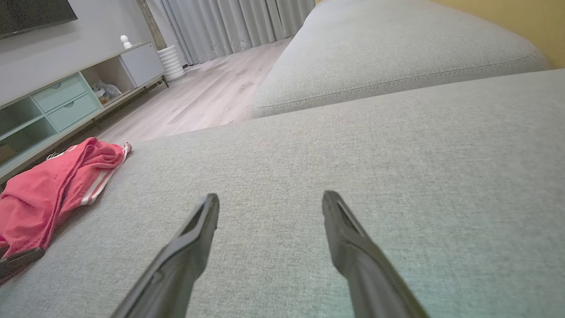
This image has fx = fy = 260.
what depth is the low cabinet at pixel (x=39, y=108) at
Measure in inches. 65.2
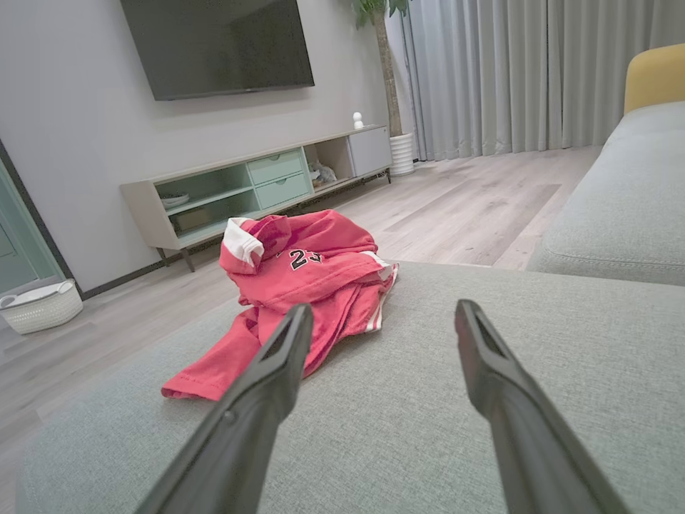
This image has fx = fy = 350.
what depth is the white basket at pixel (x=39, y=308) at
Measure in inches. 65.4
